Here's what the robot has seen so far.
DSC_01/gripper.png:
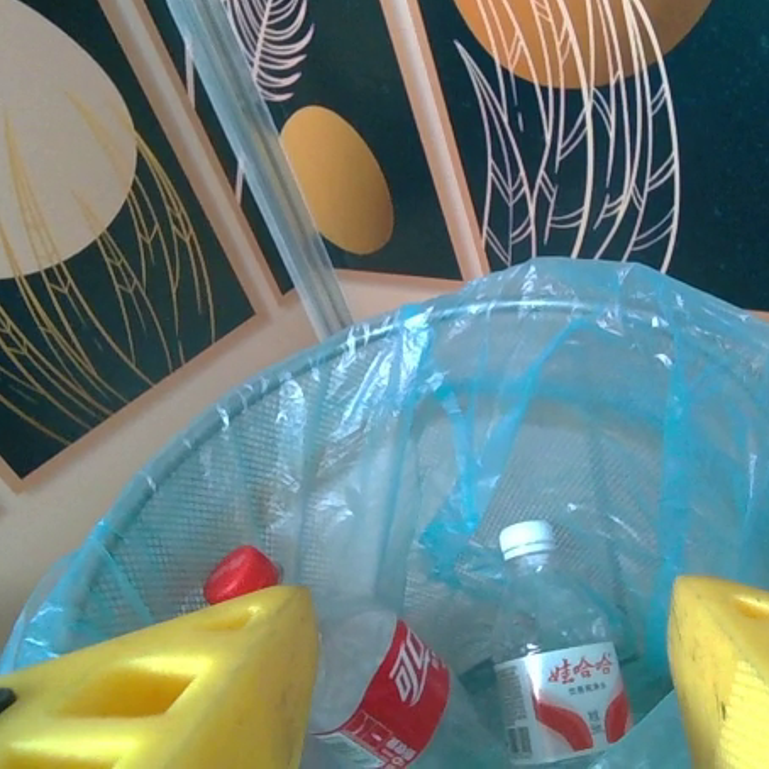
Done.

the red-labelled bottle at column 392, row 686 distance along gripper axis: 14.6 cm
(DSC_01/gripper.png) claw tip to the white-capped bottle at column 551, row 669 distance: 27.4 cm
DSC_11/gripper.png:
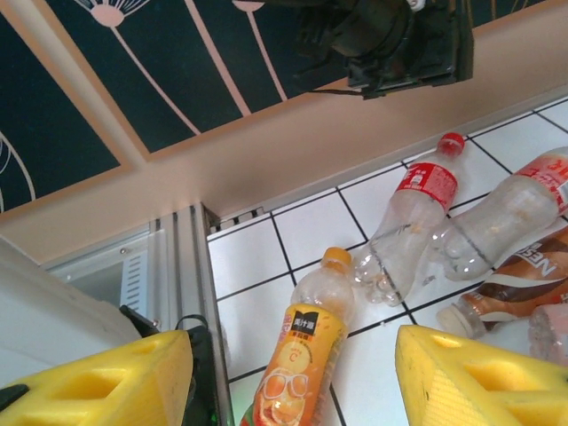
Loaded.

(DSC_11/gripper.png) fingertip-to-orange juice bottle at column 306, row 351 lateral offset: 1.7 cm to the right
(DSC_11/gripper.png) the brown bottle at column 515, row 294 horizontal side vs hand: right
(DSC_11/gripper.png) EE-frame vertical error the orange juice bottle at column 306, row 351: 16.3 cm down
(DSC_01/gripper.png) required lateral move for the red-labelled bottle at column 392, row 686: left
